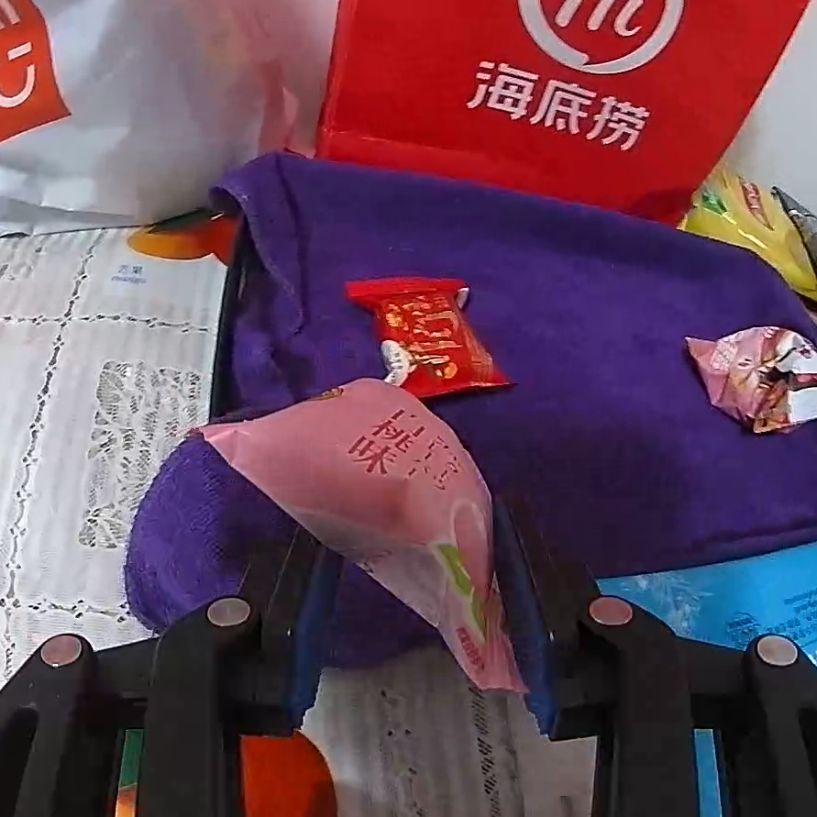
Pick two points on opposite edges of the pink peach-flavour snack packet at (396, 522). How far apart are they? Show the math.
Physical size ≈ 2.9 cm
Edges: (358, 566), (463, 448)
Size in the image = √((463 - 358)² + (566 - 448)²) = 158 px
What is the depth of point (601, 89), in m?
0.250
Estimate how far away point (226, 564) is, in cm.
13.2
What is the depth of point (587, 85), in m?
0.249
